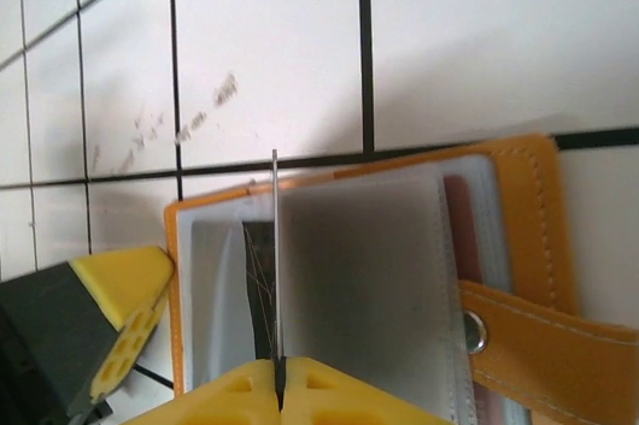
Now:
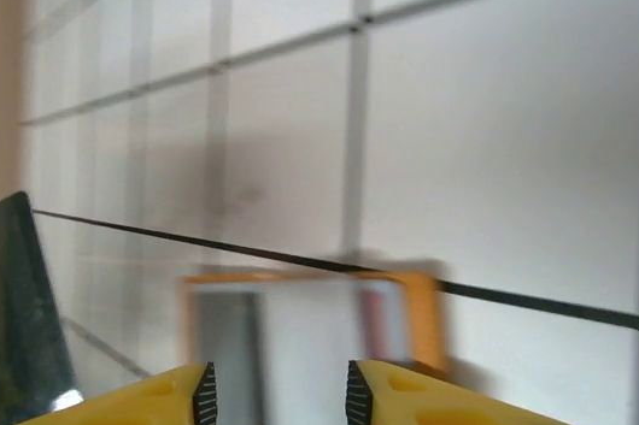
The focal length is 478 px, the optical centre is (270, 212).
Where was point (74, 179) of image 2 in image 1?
[13, 141]
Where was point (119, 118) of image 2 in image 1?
[56, 50]
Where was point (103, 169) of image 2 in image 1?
[43, 118]
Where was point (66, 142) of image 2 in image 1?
[1, 100]
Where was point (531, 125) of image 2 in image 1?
out of view
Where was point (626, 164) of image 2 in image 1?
out of view
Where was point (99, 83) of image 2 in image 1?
[29, 16]
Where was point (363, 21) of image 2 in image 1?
out of view
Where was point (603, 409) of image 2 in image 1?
out of view
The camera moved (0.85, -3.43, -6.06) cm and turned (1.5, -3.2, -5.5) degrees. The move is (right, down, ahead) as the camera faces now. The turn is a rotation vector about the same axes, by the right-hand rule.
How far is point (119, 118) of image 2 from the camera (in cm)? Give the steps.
Match in image 1: (56, 50)
Lens distortion: small
Without the rotation = (56, 50) rotated by (-1.5, 3.2, 5.5) degrees = (104, 49)
Disparity in y = 49 - 118 = -69 px
Pixels from centre = 49 - 212 = -163 px
Depth = (focal length * move down - pixels from centre * move ahead) / disparity = (478 * (-3.43) - (-163) * (-6.06)) / (-69) = (-1639.54 - 987.78) / (-69) = -2627.32 / (-69) = 38.1 cm
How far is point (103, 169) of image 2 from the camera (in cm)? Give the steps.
Match in image 1: (43, 118)
Lens distortion: small
Without the rotation = (43, 118) rotated by (-1.5, 3.2, 5.5) degrees = (85, 114)
Disparity in y = 114 - 169 = -55 px
Pixels from centre = 114 - 212 = -98 px
Depth = (focal length * move down - pixels from centre * move ahead) / disparity = (478 * (-3.43) - (-98) * (-6.06)) / (-55) = (-1639.54 - 593.88) / (-55) = -2233.42 / (-55) = 40.6 cm
